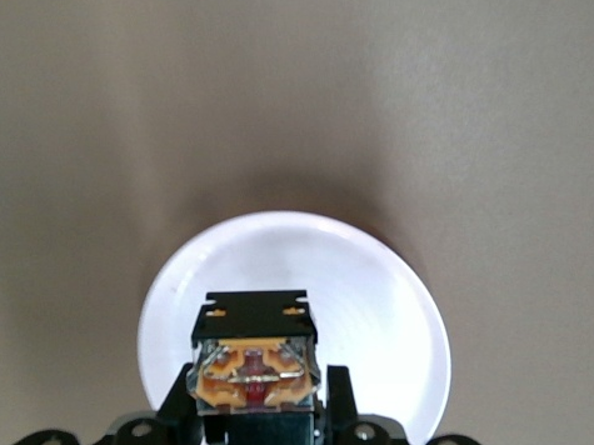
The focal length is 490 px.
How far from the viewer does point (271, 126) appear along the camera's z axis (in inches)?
10.82

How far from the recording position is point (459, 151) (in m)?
0.26

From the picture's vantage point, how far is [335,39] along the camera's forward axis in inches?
10.25

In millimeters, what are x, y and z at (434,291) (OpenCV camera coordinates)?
(80, 40, 282)

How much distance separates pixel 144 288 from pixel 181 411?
0.624ft

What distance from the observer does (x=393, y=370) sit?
0.952 ft

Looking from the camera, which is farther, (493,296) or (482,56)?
(493,296)

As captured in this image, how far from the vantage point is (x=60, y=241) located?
0.31 metres

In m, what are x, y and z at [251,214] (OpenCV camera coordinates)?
(-0.025, -0.005, 0.273)

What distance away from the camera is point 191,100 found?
0.28 metres

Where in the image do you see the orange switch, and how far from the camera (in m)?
[253, 374], 0.131 m

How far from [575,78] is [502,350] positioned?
157mm

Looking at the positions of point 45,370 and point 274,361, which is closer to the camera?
point 274,361

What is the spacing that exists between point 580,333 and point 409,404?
107 millimetres

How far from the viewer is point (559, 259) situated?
0.27m

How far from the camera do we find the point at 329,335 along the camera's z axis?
29.3 cm

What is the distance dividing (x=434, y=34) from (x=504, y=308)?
158mm
